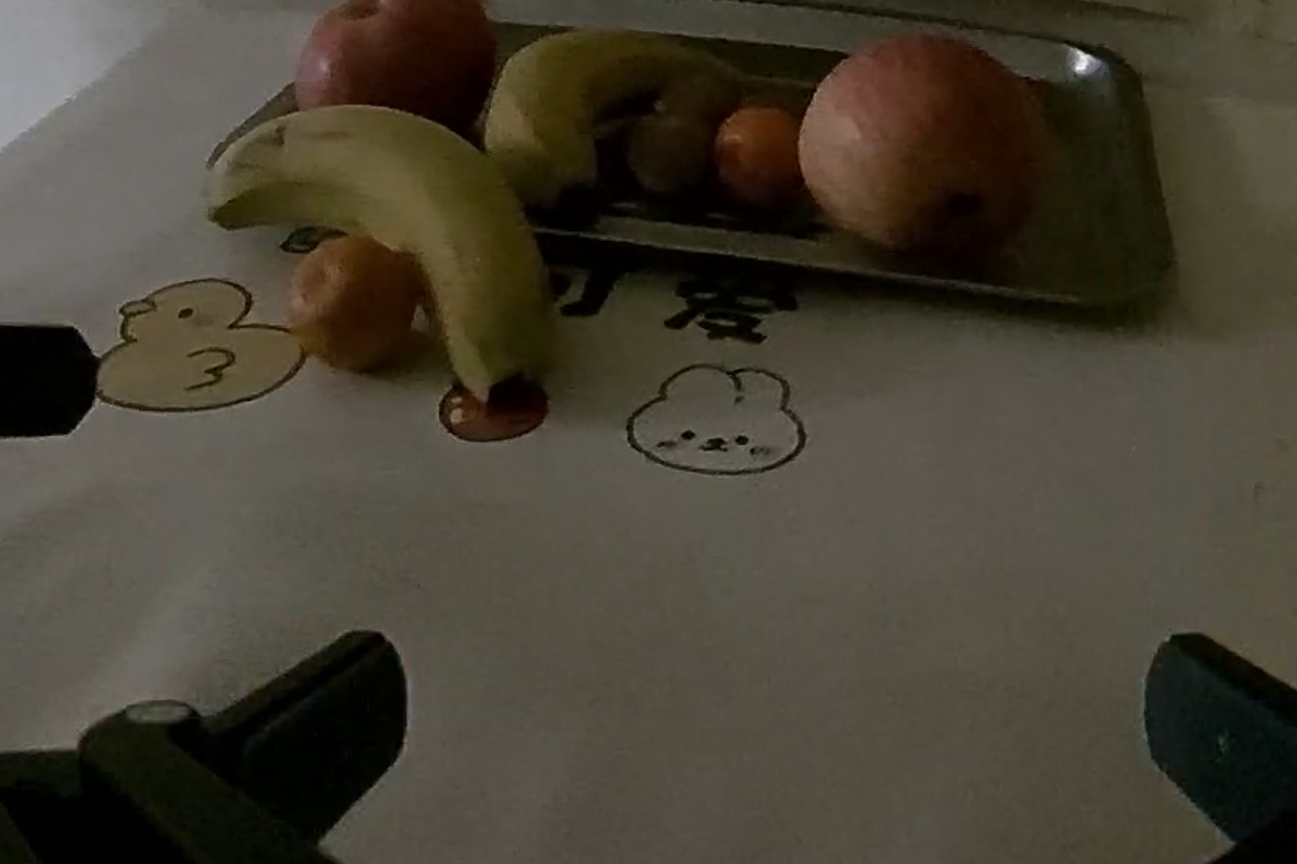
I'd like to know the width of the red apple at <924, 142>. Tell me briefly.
I'd estimate 2.6 in.
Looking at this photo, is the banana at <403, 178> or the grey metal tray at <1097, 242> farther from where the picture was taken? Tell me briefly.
The grey metal tray is further.
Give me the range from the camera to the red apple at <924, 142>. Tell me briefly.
11.5 in, roughly.
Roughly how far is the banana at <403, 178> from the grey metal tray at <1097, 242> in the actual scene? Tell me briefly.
About 7.9 in.
